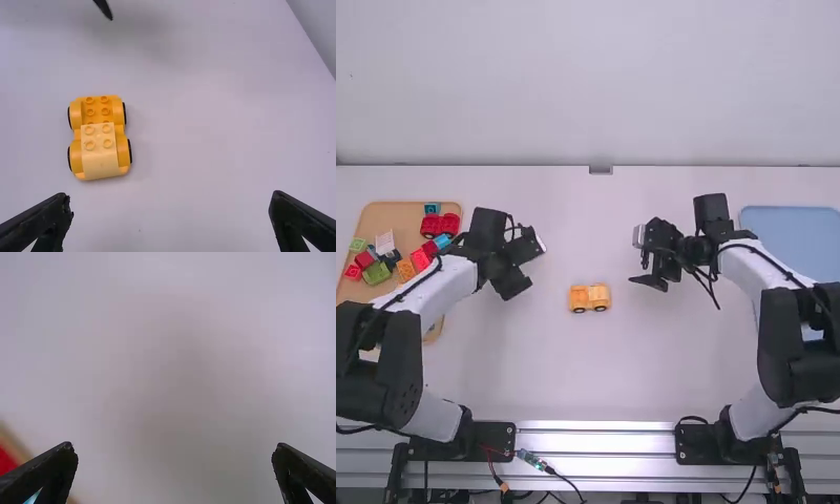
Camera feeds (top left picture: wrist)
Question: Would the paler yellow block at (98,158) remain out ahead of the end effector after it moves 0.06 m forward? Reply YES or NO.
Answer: YES

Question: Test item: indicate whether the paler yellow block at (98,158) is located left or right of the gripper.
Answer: left

